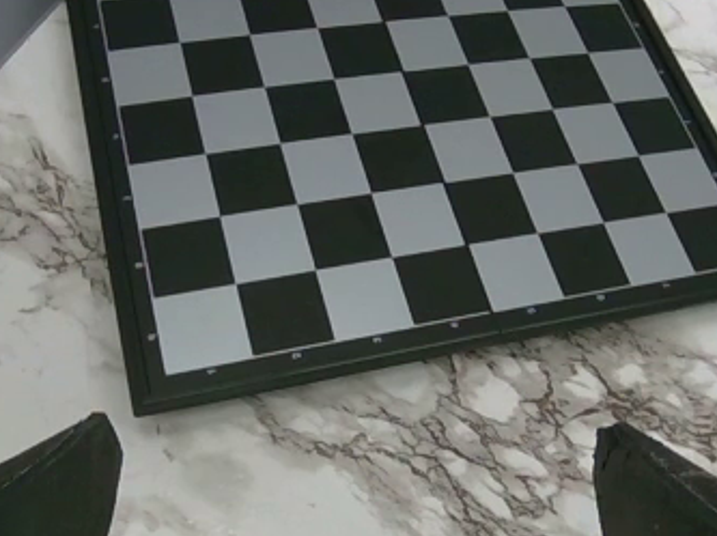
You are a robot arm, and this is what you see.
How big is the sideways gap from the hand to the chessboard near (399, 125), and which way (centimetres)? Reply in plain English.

About 1.2 centimeters right.

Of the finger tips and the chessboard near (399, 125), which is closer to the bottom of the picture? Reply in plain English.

The finger tips are nearer the bottom of the picture than the chessboard near (399, 125).

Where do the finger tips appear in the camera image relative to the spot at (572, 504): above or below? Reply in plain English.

The finger tips appear above the spot at (572, 504) in the camera image.

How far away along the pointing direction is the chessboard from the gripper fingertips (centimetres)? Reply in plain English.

The chessboard: 26.8 centimeters.

